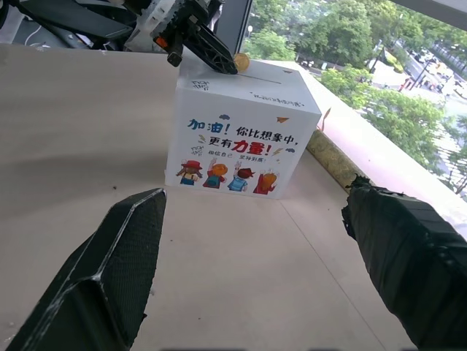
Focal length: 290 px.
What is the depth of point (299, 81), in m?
0.39
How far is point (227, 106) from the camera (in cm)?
32.7
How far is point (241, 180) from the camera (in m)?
0.39
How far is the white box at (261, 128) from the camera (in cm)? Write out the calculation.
Physical span: about 16.5 cm
Endpoints: (175, 118), (310, 135)
Apparent span = sqrt((310 - 175)^2 + (135 - 118)^2) = 136 px
Depth = focal length * physical span / apparent span = 290 * 16.5 / 136 = 35.2 cm
